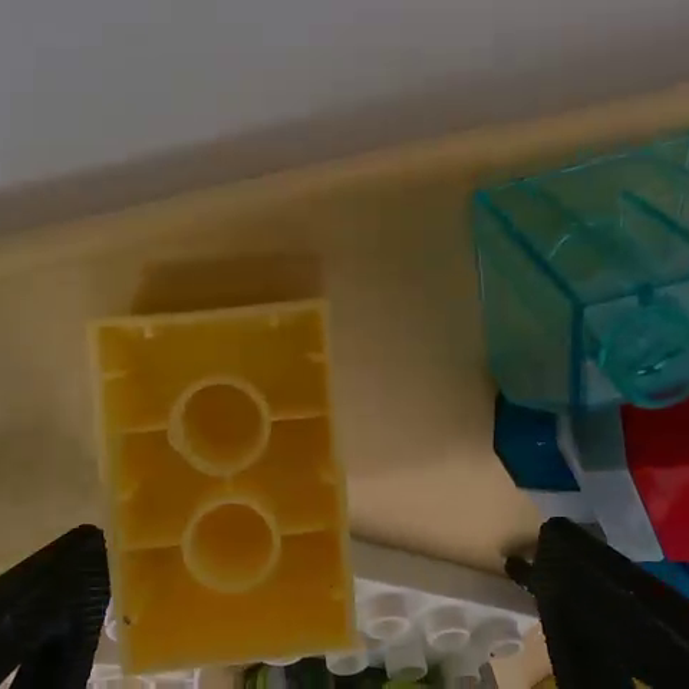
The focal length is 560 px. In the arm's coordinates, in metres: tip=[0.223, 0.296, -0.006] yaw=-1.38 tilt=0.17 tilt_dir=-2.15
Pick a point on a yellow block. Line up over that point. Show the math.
Yellow block: at (226, 488)
Spot straight below the gripper: (323, 553)
Error right in the image ≈ -0.014 m
Error up in the image ≈ 0.022 m
Image right, in the arm's axes = (cos(yaw), sin(yaw)) = (cos(-1.38), sin(-1.38)) = (0.190, -0.982)
Image up, in the arm's axes = (-sin(yaw), cos(yaw)) = (0.982, 0.190)
Move = error right * image right + error up * image up = -0.014 * (0.190, -0.982) + 0.022 * (0.982, 0.190) = (0.019, 0.018) m
Target = tip + move = (0.223, 0.296) + (0.019, 0.018) = (0.242, 0.314) m
Distance to move = sqrt(0.019^2 + 0.018^2) = 0.026 m
Lined up before the move (within 0.02 m)? 0.026 >= 0.02, so no
